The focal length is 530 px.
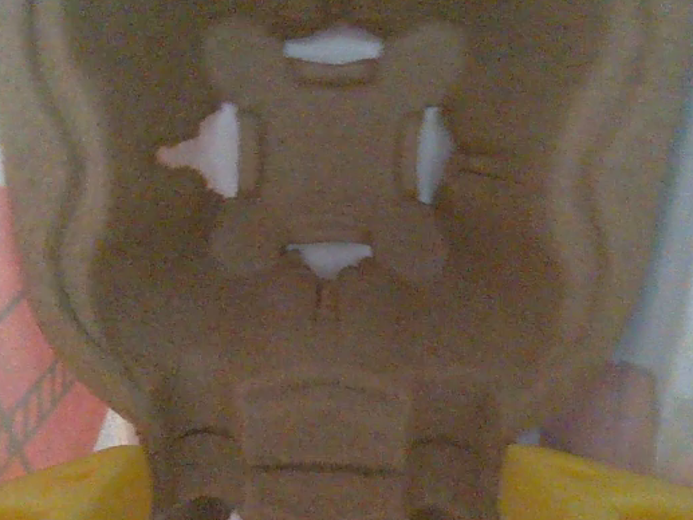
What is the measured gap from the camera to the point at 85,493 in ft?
0.229

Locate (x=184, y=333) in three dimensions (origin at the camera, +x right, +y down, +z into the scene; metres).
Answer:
(-0.030, 0.013, 0.095)

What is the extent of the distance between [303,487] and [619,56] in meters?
0.086

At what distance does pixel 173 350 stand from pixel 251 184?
0.142ft

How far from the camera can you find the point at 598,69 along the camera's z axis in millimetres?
80

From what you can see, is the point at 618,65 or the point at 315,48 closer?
the point at 618,65

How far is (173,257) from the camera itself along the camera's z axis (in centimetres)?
10.3

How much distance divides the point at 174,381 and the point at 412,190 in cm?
6.5

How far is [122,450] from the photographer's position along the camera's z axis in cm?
8.3

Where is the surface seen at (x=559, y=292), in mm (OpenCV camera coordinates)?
(35, 5, 88)

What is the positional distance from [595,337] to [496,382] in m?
0.017

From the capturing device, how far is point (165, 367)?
3.52 inches

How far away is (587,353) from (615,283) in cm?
1.2

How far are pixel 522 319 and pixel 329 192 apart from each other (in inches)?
1.98

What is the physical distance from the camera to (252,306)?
0.104 meters

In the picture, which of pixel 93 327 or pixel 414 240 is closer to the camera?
pixel 93 327

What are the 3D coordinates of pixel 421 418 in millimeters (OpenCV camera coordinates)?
(13, 28, 91)

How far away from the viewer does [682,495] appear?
0.072 m

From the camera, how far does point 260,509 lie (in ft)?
0.302

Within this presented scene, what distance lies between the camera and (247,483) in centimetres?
9.2
